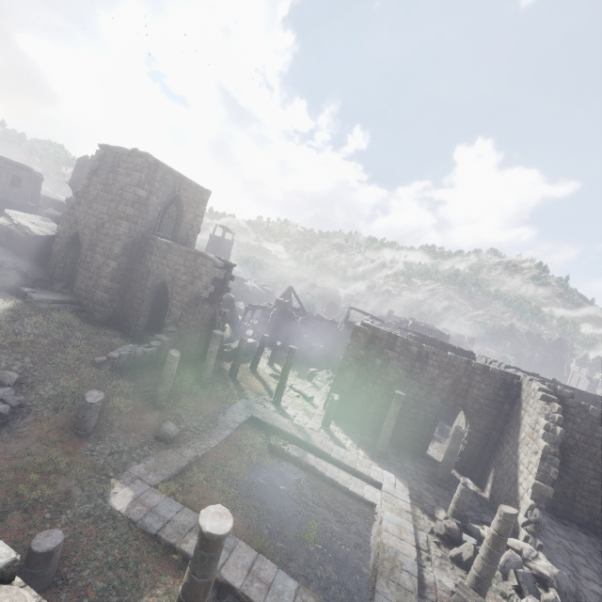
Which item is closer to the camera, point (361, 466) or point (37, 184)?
point (361, 466)

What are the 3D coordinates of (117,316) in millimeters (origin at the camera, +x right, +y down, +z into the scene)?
(-11751, 992, 19234)

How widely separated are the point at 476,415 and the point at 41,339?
23.8 m

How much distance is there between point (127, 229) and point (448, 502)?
75.5 ft

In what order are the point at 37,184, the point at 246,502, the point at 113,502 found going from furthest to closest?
the point at 37,184 → the point at 246,502 → the point at 113,502

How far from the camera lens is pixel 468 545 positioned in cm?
1168

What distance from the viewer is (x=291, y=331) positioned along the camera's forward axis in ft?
107

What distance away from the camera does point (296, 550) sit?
32.5 ft

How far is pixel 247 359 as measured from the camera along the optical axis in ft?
87.7

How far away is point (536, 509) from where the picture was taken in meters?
13.1

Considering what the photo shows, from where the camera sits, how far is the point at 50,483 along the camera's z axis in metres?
8.56

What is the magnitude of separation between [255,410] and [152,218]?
13.6 metres

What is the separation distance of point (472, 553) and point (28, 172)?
38828mm

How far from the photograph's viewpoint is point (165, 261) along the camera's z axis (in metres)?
18.2

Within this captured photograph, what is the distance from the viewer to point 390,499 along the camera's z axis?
13391 millimetres

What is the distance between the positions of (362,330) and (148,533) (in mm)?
15320

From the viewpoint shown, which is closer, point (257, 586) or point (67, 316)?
point (257, 586)

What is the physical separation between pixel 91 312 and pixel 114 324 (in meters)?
1.43

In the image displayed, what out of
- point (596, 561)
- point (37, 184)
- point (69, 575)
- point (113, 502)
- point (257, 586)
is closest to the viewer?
point (69, 575)

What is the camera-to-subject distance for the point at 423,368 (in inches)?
776

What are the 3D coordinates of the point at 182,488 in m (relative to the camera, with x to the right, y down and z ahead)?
(-4.17, 6.58, 10.55)

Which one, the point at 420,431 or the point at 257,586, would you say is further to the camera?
the point at 420,431

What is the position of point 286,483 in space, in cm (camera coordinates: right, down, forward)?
(-63, 791, 1308)
